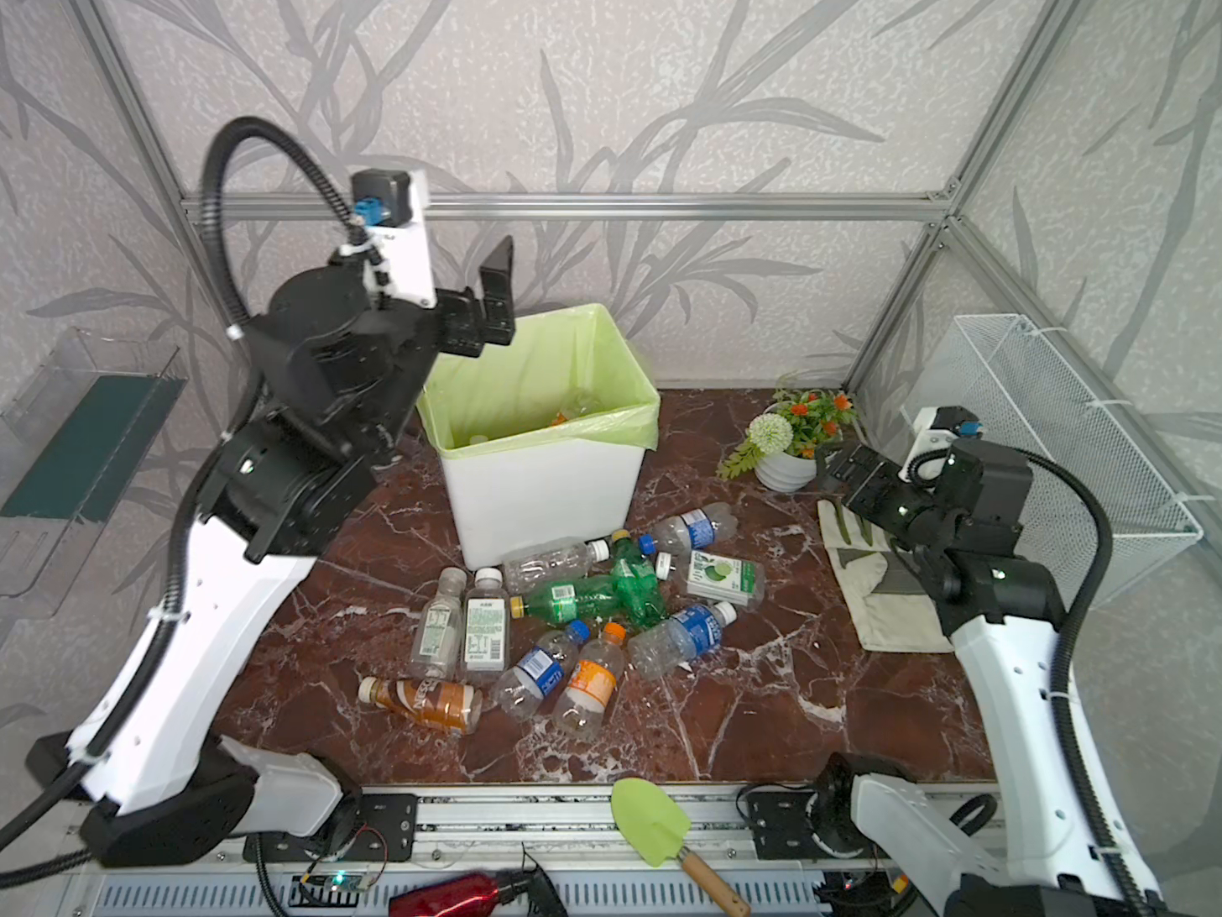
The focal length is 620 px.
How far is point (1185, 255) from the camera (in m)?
0.652
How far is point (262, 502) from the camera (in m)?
0.370
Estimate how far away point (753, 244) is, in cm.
105.4
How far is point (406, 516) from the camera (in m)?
1.053
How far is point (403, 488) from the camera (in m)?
1.085
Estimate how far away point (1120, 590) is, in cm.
68.7
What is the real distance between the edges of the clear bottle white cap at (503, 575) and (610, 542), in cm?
17.5
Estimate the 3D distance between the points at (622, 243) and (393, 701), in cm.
79.2
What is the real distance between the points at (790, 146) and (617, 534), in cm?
64.7
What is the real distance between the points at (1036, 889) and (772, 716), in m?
0.481
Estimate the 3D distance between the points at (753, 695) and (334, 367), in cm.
76.8
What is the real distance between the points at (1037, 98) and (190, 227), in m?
1.236
